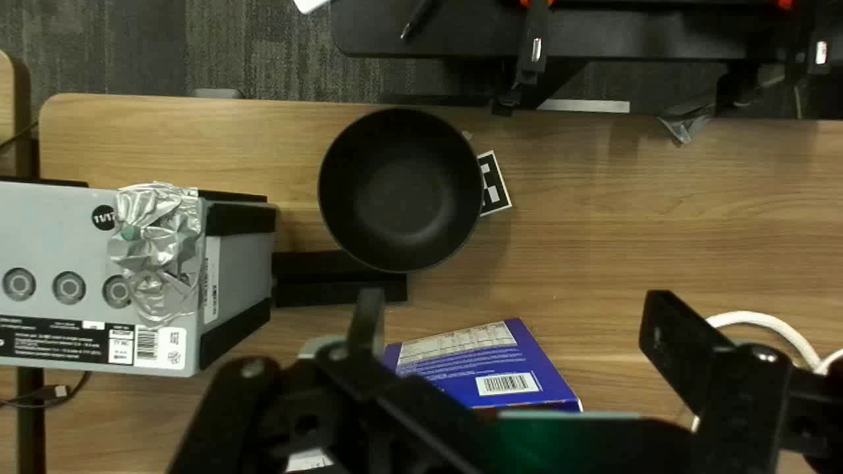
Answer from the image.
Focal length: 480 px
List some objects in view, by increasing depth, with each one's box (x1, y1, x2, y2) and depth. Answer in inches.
gray metal device: [0, 181, 277, 377], 14.4 in
white paper: [134, 325, 187, 370], 14.5 in
white paper: [202, 236, 220, 324], 15.5 in
blue cardboard box: [383, 318, 582, 412], 17.2 in
black bowl: [318, 109, 483, 273], 22.1 in
black plastic bar: [273, 251, 408, 307], 22.2 in
white cable: [691, 311, 843, 432], 22.6 in
black plastic bar: [16, 367, 46, 474], 23.0 in

